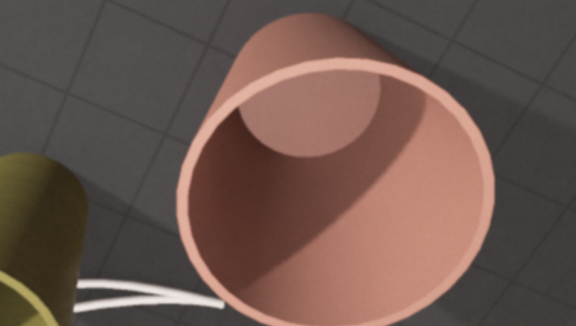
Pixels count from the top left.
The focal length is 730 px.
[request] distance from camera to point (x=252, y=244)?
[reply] 0.250 meters
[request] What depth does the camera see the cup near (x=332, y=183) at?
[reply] 0.291 meters
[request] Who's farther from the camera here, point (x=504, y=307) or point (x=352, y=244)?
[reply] point (x=504, y=307)
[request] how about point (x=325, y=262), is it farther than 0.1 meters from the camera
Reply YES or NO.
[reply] YES
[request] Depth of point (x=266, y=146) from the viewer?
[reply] 0.304 meters
